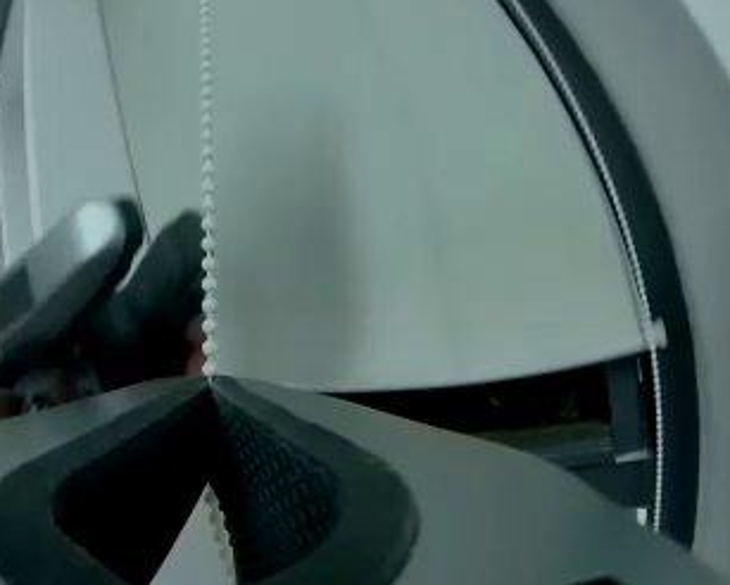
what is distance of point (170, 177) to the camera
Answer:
575 mm
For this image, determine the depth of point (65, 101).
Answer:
514 mm
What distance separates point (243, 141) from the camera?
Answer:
472 mm
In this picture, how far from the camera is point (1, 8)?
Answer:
644 mm
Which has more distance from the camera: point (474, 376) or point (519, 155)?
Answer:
Point (474, 376)
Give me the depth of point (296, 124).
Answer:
429 mm
